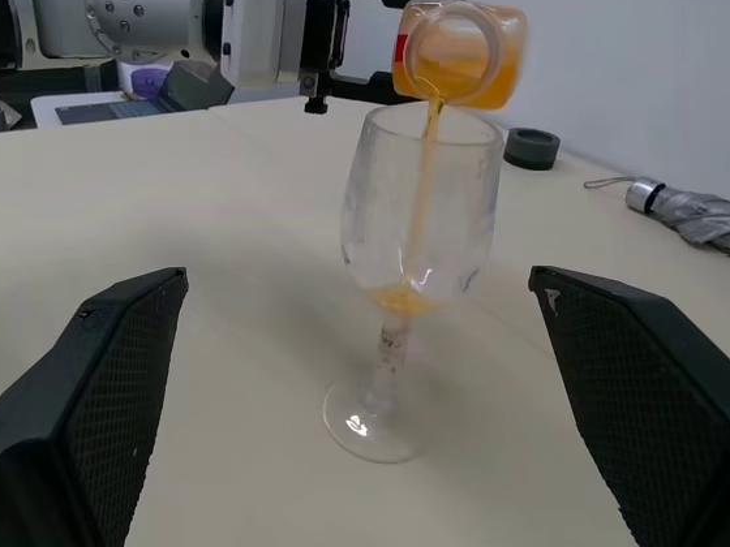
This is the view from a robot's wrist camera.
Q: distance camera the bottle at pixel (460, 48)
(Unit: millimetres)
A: Maybe 210 mm.
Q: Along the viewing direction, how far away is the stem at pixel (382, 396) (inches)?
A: 11.7 in, roughly.
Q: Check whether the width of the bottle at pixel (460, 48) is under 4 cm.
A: No
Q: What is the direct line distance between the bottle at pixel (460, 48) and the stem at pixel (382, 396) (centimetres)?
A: Roughly 19.1 cm in a straight line.
